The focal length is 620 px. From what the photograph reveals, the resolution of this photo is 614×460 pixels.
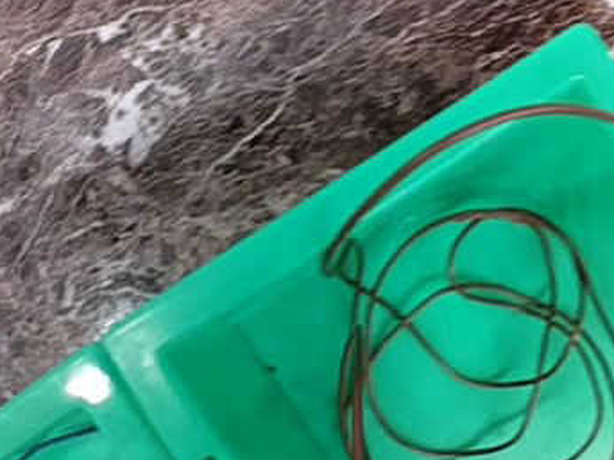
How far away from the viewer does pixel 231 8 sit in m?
0.20

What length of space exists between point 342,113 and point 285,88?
2.1 centimetres

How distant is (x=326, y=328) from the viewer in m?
0.19

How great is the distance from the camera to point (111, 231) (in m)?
0.20

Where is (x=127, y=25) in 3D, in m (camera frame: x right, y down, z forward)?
(-0.064, -0.071, 0.203)

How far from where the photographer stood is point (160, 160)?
200 mm

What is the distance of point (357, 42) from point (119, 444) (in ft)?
0.47

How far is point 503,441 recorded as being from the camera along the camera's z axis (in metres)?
0.18

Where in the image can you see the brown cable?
(512, 335)

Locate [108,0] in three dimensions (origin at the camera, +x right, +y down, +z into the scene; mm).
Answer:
(-73, -82, 205)

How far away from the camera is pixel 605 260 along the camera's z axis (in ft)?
0.51

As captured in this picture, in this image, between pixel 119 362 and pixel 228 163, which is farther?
pixel 228 163

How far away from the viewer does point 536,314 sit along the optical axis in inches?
7.31

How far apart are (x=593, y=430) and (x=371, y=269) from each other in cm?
9.4

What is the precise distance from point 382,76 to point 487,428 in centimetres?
12.0

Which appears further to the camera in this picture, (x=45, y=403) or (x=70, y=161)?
(x=70, y=161)

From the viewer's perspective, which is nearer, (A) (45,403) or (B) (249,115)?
(A) (45,403)

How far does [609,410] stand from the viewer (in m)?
0.18
